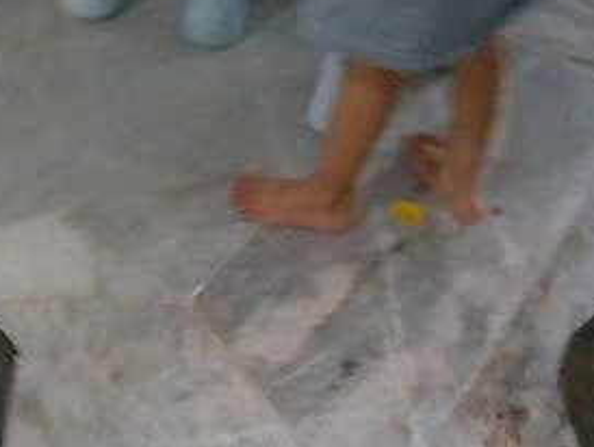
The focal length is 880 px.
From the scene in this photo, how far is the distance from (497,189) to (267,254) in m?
0.336

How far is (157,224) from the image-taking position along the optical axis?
3.372 feet

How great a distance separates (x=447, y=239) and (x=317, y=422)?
31.5 centimetres

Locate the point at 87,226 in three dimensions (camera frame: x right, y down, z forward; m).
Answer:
(-0.243, 0.005, 1.007)

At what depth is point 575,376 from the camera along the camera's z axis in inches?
4.04

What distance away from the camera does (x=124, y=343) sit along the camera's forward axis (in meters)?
0.918

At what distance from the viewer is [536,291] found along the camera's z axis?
1072 mm

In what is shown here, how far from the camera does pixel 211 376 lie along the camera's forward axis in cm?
91.1

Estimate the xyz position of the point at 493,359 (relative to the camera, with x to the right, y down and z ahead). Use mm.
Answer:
(222, 156, 996)

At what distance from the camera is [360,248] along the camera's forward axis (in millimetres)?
1061

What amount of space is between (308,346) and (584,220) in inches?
17.10

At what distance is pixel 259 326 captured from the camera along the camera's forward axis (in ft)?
3.160

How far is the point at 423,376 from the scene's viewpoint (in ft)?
3.155

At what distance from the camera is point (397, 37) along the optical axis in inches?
36.35

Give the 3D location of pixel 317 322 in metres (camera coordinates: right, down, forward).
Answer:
(0.023, 0.113, 0.980)

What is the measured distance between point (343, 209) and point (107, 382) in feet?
1.149
